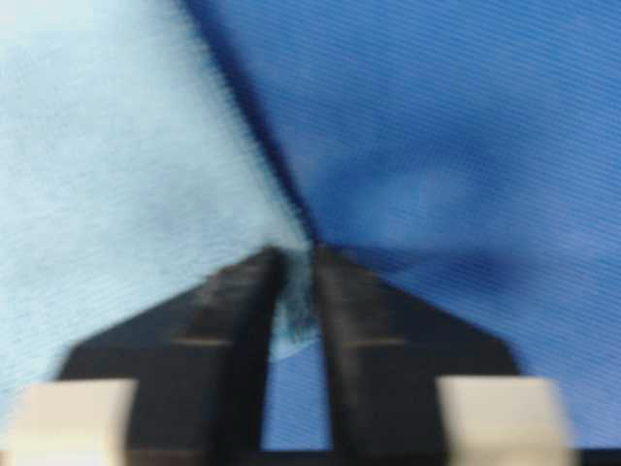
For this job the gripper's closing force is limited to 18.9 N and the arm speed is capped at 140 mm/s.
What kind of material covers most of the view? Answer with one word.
Fabric

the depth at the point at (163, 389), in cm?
7.8 centimeters

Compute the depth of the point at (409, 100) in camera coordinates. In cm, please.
15.9 centimeters

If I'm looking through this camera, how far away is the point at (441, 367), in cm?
8.1 centimeters

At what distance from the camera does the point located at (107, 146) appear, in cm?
14.5 centimeters

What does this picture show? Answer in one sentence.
It shows a close-up of a dark two-fingered gripper at the corner of a light blue cloth, with a deeper blue surface beside it.

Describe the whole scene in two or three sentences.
Two dark gripper fingers with pale parts at their outer edges come in from the bottom of the view and meet around the corner of a light blue cloth. The cloth covers the left side of the picture, and a darker blue, fabric-like surface fills the right side. The image is rather blurry.

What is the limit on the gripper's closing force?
18.9 N

